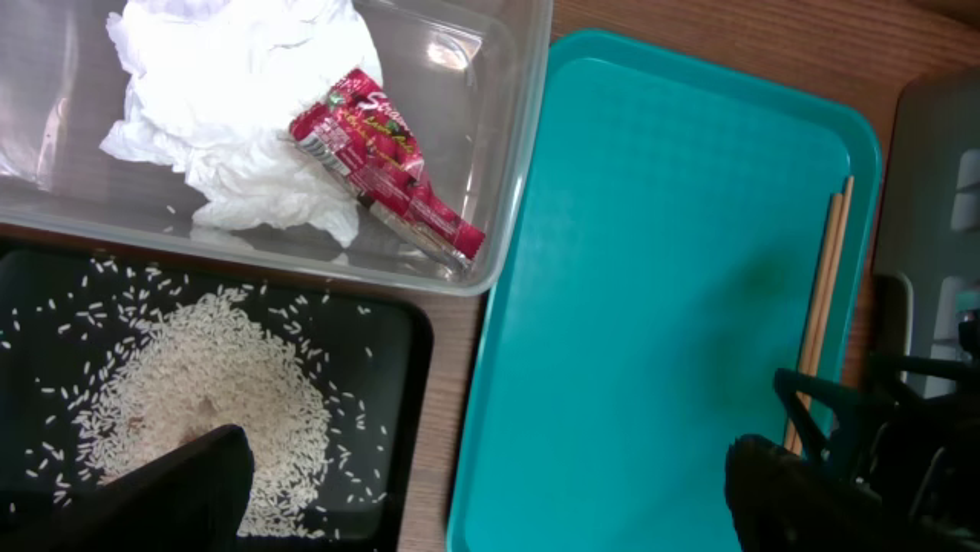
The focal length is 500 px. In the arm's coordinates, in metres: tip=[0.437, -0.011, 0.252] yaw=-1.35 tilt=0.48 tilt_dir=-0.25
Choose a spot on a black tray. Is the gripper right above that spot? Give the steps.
Black tray: at (42, 273)
Spot straight below the gripper: (405, 313)
Gap right in the picture ≈ -0.216 m
Gap up in the picture ≈ 0.028 m
Picture right, in the arm's axes = (cos(yaw), sin(yaw)) = (cos(-1.35), sin(-1.35)) = (0.219, -0.976)
Picture up, in the arm's axes = (-sin(yaw), cos(yaw)) = (0.976, 0.219)
Move = gap right * picture right + gap up * picture up = -0.216 * (0.219, -0.976) + 0.028 * (0.976, 0.219) = (-0.020, 0.217) m
Goal = tip + move = (0.437, -0.011) + (-0.020, 0.217) = (0.417, 0.206) m
Length of the move = sqrt((-0.020)^2 + 0.217^2) = 0.218 m
Lined up (within 0.02 m)? 0.218 >= 0.02, so no
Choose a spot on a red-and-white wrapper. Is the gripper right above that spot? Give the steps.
Red-and-white wrapper: at (352, 131)
Spot straight below the gripper: (405, 313)
Gap right in the picture ≈ -0.033 m
Gap up in the picture ≈ 0.113 m
Picture right, in the arm's axes = (cos(yaw), sin(yaw)) = (cos(-1.35), sin(-1.35)) = (0.219, -0.976)
Picture up, in the arm's axes = (-sin(yaw), cos(yaw)) = (0.976, 0.219)
Move = gap right * picture right + gap up * picture up = -0.033 * (0.219, -0.976) + 0.113 * (0.976, 0.219) = (0.103, 0.057) m
Goal = tip + move = (0.437, -0.011) + (0.103, 0.057) = (0.540, 0.046) m
Length of the move = sqrt(0.103^2 + 0.057^2) = 0.118 m
Lined up (within 0.02 m)? 0.118 >= 0.02, so no
